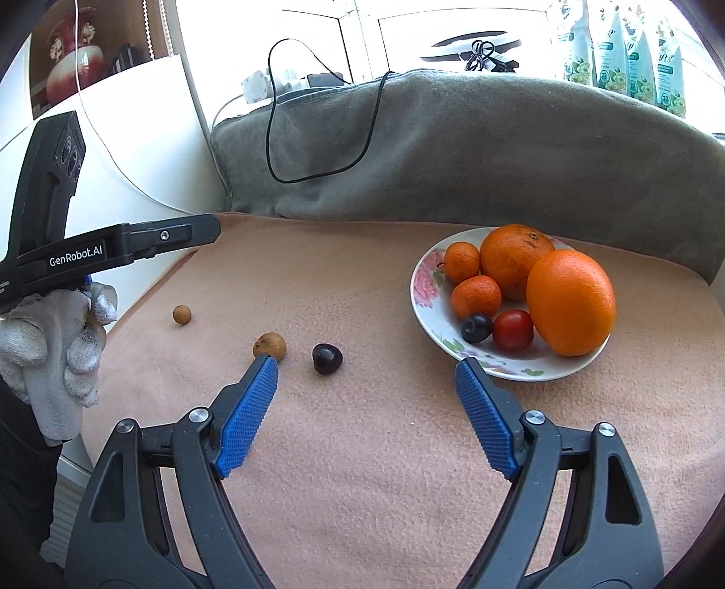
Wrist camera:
Depth ordering question: the point at <277, 427> in front of the point at <214, 309> relative to the camera?
=> Yes.
how far away is the point at <588, 306> from the point at <424, 374>
=> The actual distance between the point at <424, 374> and the point at <588, 306> is close to 12.5 centimeters.
distance camera the point at <588, 306>
=> The distance between the camera and the point at <588, 306> comes out to 12.7 centimeters.
